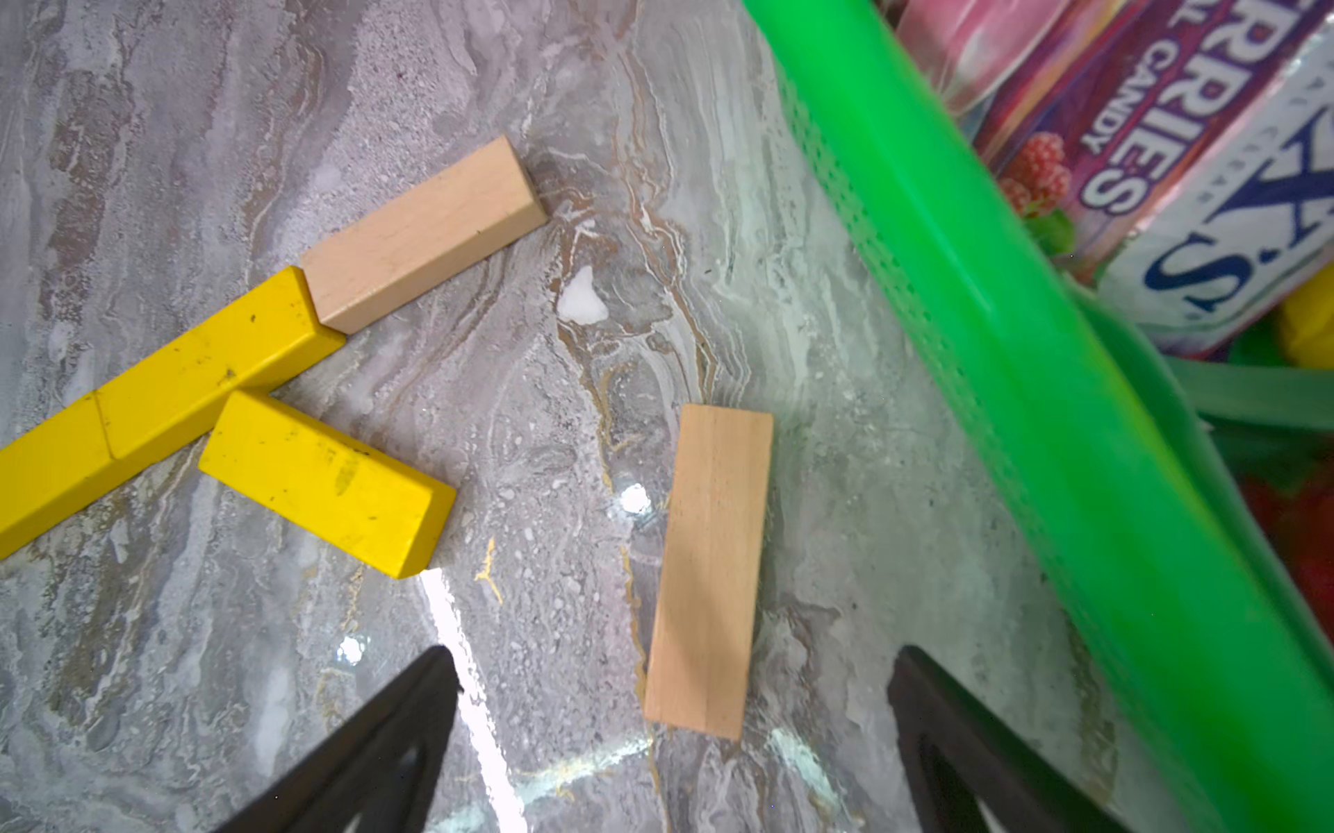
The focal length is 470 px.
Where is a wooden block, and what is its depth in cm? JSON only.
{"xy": [720, 487], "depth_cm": 14.4}
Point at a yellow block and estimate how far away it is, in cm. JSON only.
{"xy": [299, 466], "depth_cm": 16.4}
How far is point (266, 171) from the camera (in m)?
0.202
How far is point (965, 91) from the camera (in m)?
0.109
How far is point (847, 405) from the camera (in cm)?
15.6
